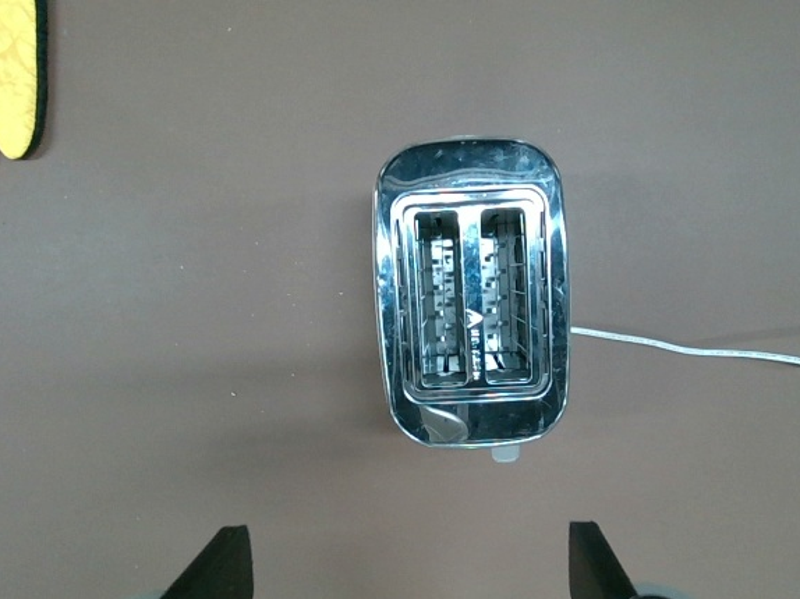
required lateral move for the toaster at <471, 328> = right
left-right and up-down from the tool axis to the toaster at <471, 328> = 0.034 m to the right / 0.035 m up
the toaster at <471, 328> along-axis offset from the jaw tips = 0.277 m
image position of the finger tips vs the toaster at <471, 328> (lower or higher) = lower
